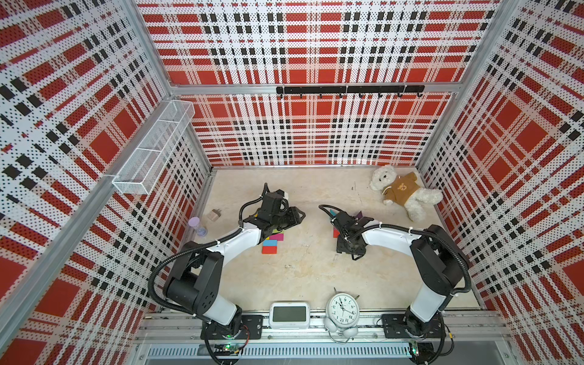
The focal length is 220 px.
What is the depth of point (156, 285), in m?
0.841
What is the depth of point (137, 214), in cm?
75.2
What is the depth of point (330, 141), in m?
1.174
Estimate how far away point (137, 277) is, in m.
0.748
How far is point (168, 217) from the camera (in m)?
0.927
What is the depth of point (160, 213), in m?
0.873
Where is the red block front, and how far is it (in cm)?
(265, 250), 91.5 cm
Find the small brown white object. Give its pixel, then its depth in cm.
(214, 215), 101.5 cm
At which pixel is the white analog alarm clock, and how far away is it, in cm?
(342, 309), 74.6 cm
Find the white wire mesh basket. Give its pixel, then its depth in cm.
(139, 172), 70.2 cm
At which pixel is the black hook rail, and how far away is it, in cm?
(280, 91), 89.9 cm
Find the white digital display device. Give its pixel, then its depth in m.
(297, 315), 0.729 m
